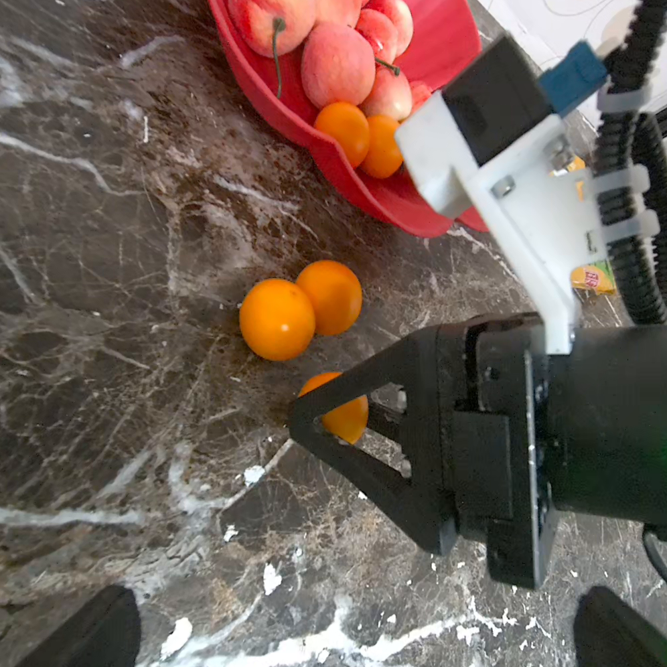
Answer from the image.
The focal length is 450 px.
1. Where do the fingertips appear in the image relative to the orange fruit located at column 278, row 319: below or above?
Below.
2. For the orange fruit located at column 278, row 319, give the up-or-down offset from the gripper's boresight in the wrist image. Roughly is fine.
2 centimeters up.
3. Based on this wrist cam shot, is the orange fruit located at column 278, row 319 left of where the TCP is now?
Yes.
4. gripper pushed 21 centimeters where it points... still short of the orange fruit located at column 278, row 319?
No.
